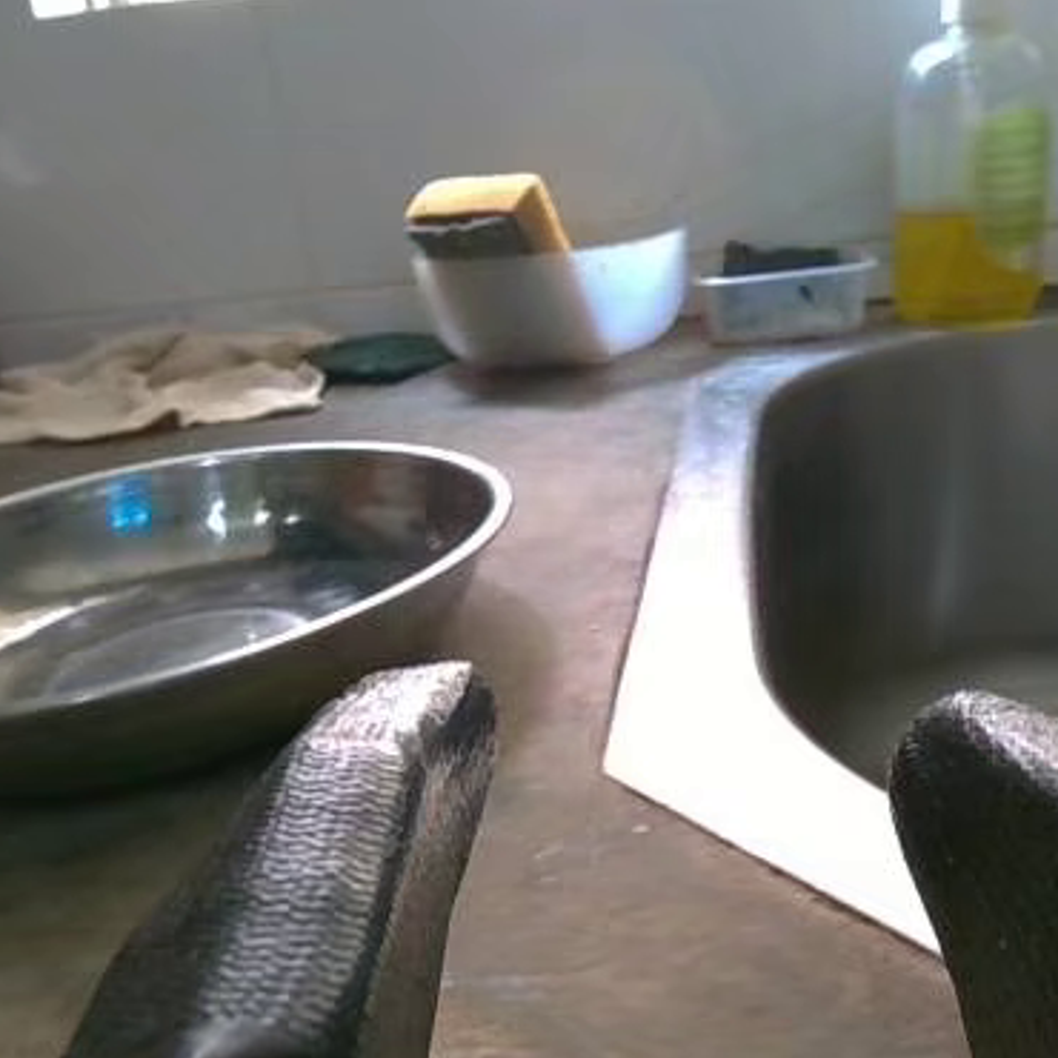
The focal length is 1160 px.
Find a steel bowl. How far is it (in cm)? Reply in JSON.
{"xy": [115, 627], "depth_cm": 30.7}
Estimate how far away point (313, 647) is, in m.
0.215
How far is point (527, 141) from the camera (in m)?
0.619
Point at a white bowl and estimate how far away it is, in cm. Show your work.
Position in the image: (587, 304)
Endpoints: (433, 318), (683, 290)
Size in pixels = √((683 − 433)² + (318 − 290)²) = 252 px
Real size ≈ 12.1 cm
Depth = focal length × real size / size in pixels = 1160 × 12.1 / 252 = 55.7 cm
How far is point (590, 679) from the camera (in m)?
0.253
